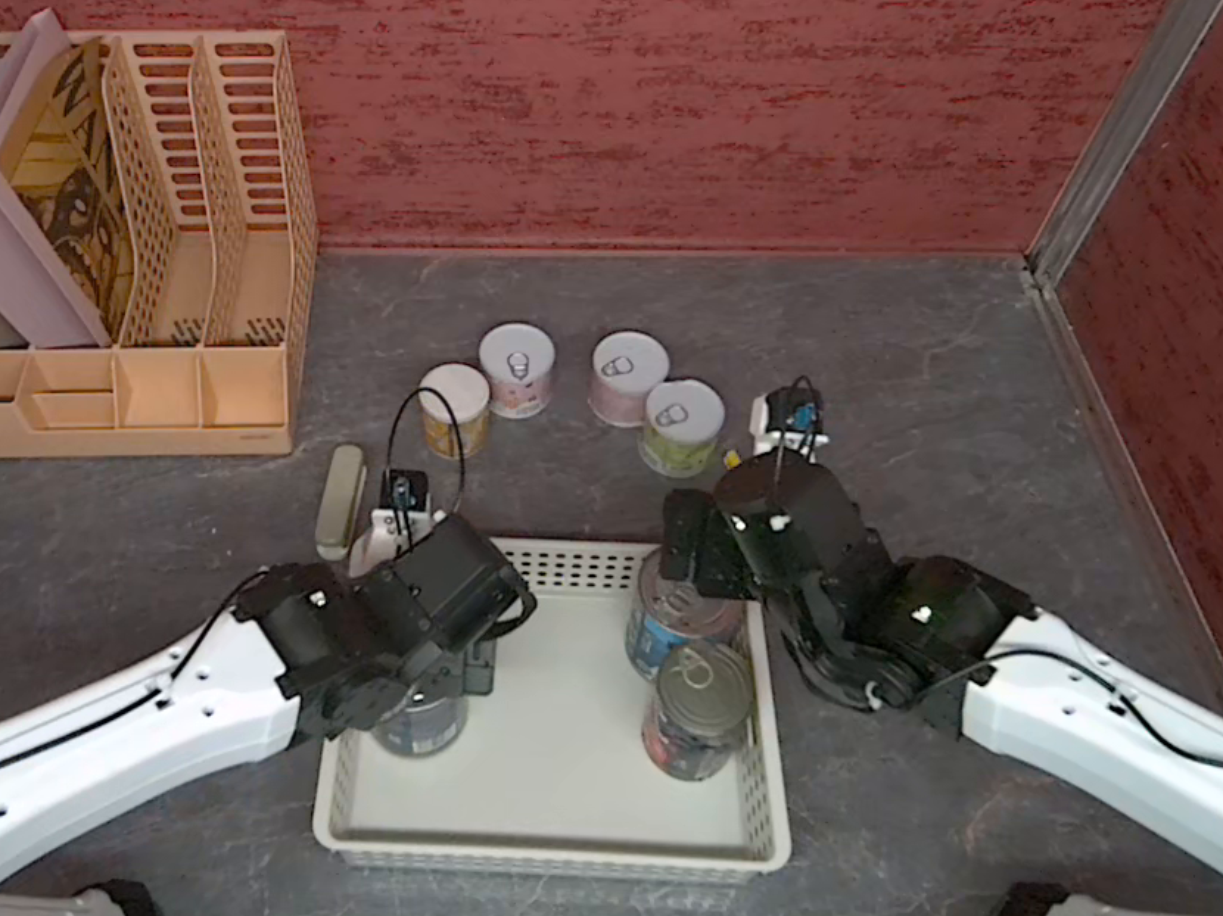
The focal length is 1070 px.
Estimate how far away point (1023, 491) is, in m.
1.041
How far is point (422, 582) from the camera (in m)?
0.599
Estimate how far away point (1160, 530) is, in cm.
106.8
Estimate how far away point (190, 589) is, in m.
0.967
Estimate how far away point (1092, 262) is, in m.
1.194
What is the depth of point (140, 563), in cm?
98.4
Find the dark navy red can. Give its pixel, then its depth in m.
(703, 713), 0.792 m
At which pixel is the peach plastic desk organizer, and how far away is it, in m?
(112, 239), 1.078 m
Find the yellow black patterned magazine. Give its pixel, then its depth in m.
(65, 161), 1.008 m
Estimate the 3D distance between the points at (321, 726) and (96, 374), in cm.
59.2
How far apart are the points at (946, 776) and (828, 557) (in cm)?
40.6
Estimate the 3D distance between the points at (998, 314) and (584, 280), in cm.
46.4
